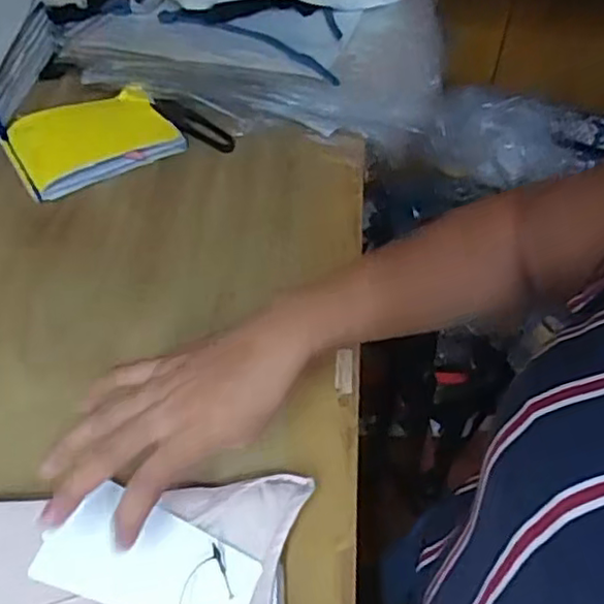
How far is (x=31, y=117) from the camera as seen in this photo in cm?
62.4

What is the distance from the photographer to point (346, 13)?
2.311 ft

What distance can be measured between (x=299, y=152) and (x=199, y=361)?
1.058 feet

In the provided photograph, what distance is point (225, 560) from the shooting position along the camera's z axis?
377 millimetres

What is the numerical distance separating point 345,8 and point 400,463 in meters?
0.84

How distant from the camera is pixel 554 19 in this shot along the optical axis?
1042 mm

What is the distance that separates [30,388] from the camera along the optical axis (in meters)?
0.48

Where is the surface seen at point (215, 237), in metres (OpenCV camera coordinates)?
(-0.075, -0.056, 0.577)

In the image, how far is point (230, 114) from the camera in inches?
25.43

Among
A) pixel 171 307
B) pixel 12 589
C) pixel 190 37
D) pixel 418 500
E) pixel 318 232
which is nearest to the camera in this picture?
pixel 12 589

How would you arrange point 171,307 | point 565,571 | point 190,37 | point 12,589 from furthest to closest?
point 190,37
point 171,307
point 12,589
point 565,571

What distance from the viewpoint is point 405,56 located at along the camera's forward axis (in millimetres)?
642

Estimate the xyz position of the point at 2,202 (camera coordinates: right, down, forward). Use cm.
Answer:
(-26.1, -8.7, 58.5)

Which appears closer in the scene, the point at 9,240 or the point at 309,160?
the point at 9,240

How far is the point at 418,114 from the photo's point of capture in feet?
2.13

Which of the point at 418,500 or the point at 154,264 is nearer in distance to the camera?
the point at 154,264

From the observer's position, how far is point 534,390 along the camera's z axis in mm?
247

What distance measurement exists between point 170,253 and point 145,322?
0.241ft

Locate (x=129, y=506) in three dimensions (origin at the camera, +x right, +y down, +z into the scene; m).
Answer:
(-0.083, 0.098, 0.327)

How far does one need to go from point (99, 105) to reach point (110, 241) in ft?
0.56

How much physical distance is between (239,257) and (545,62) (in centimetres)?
80.0

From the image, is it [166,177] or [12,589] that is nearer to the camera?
[12,589]

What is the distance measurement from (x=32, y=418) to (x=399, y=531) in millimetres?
882
